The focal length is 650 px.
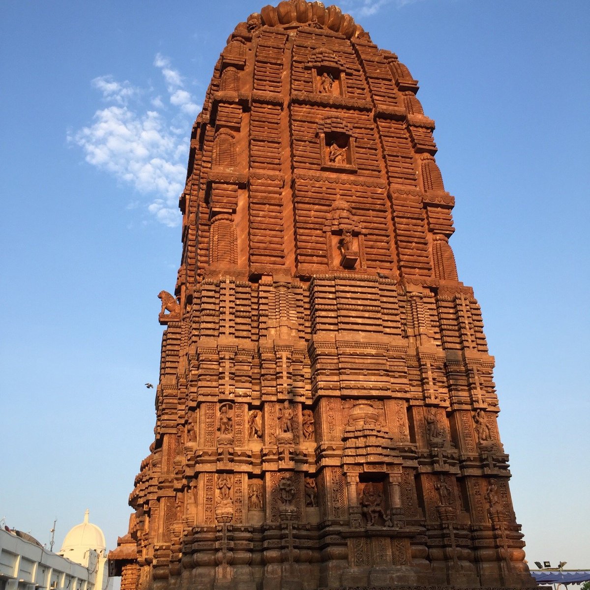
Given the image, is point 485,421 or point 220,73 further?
point 220,73

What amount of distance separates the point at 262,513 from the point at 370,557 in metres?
2.78

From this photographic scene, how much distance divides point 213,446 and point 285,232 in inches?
288

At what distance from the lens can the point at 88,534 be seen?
6844 centimetres

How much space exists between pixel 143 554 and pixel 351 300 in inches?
415

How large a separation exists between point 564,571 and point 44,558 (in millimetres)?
32346

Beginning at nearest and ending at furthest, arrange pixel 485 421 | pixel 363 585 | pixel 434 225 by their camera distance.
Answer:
1. pixel 363 585
2. pixel 485 421
3. pixel 434 225

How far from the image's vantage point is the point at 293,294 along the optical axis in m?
18.7

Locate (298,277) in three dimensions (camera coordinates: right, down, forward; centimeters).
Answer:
(9, -51, 1916)

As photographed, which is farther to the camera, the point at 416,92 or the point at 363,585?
the point at 416,92

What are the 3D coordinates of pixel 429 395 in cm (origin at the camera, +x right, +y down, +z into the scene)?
(369, 276, 1788)

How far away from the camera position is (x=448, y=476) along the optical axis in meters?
17.1

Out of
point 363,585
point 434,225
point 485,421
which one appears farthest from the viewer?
point 434,225

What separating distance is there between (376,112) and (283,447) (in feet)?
42.9

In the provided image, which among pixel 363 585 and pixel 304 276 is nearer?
pixel 363 585

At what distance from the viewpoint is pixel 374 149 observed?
22.7m

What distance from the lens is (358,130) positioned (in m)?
23.1

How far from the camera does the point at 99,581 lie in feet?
203

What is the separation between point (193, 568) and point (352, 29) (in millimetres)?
21628

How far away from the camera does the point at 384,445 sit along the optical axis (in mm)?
15961

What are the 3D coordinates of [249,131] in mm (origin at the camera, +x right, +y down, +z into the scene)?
(-1542, -5543, 22109)

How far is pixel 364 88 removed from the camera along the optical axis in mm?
24328

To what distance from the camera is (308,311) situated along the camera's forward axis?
61.5 feet
